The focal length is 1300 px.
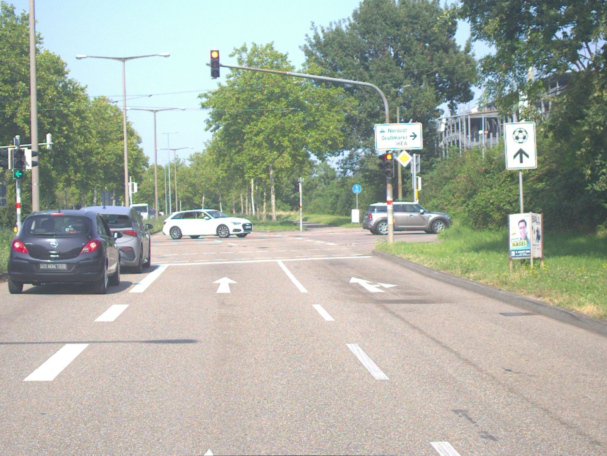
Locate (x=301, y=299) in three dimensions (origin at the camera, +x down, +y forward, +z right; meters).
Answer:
(1.20, 21.99, -0.04)

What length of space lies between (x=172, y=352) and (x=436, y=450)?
5985 mm

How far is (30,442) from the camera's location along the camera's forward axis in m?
8.45

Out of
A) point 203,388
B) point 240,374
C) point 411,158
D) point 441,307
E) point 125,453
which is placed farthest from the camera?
point 411,158

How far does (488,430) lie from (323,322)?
8417 millimetres

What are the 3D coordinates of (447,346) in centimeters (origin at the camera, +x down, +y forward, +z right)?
(130, 1442, 160)

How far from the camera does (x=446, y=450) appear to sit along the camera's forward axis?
27.5 ft

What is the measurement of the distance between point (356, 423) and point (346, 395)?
1373 millimetres

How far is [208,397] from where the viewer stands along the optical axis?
34.9 feet

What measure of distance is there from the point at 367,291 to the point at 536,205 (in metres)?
16.5

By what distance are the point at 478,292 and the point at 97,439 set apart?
1593 centimetres

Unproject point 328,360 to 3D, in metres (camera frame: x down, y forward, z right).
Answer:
(1.34, 13.31, 0.25)

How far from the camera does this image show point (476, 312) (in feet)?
63.3

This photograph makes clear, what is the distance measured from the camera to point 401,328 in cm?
1672

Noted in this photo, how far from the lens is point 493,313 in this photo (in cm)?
1932

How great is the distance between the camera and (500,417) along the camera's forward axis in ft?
31.4

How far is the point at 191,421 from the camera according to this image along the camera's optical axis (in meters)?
9.50

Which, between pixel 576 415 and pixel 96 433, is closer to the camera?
pixel 96 433

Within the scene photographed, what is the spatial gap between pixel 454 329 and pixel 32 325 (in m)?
5.43

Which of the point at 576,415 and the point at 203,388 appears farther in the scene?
the point at 203,388

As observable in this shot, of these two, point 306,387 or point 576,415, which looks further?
point 306,387

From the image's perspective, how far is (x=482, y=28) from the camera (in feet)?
96.3

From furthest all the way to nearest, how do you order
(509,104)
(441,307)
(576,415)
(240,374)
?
(509,104) > (441,307) > (240,374) > (576,415)
